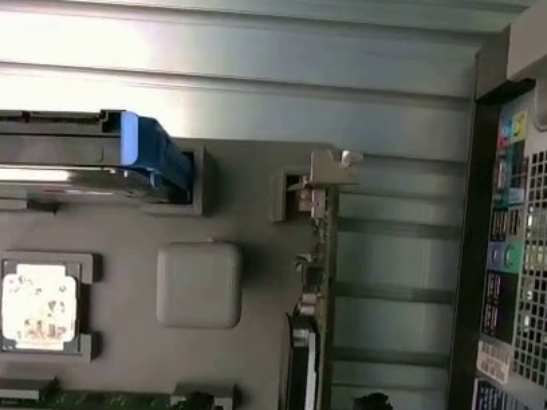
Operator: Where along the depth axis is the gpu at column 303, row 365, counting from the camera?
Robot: 23.9 cm.
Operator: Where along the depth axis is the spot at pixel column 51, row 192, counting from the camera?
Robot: 22.2 cm.
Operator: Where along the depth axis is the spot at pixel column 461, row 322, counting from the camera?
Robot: 30.8 cm.
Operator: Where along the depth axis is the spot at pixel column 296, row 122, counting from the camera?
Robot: 33.0 cm.
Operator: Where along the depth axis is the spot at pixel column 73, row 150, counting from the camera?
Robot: 17.0 cm.
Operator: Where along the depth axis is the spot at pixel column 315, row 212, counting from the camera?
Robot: 24.2 cm.
